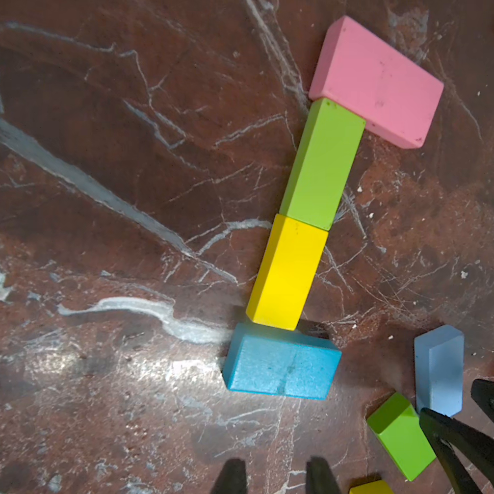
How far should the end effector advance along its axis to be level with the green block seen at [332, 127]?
100 mm
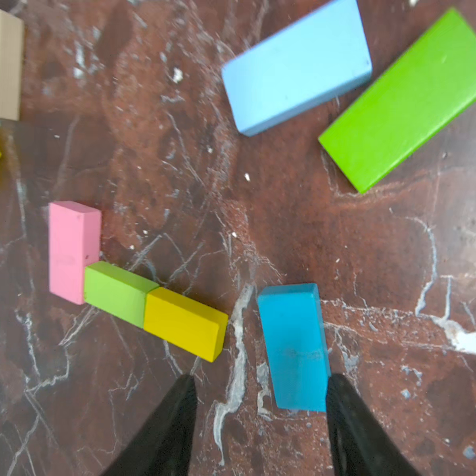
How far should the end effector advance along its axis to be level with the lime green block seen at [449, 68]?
49 mm
